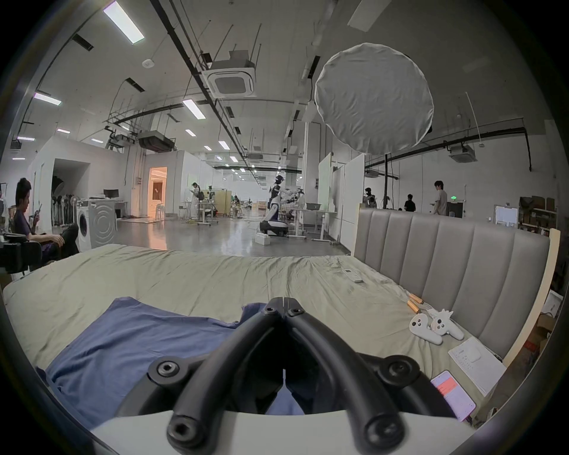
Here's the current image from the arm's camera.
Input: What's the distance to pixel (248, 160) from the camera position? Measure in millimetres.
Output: Approximately 7433 millimetres
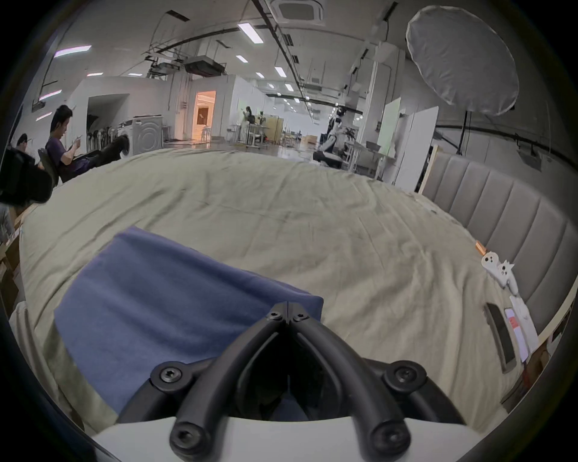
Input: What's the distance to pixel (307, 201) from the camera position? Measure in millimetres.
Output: Approximately 402 millimetres
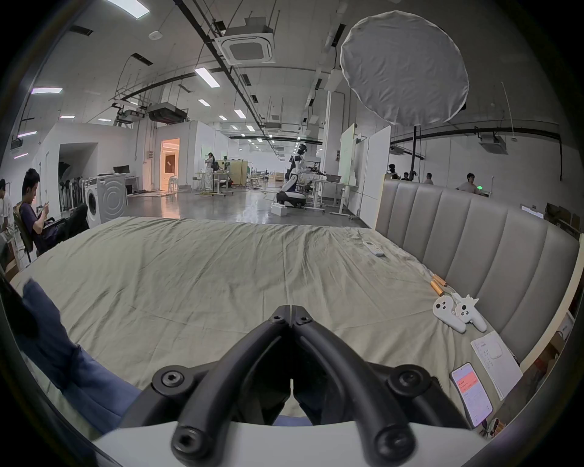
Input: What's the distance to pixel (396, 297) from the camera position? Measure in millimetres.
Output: Approximately 424 millimetres
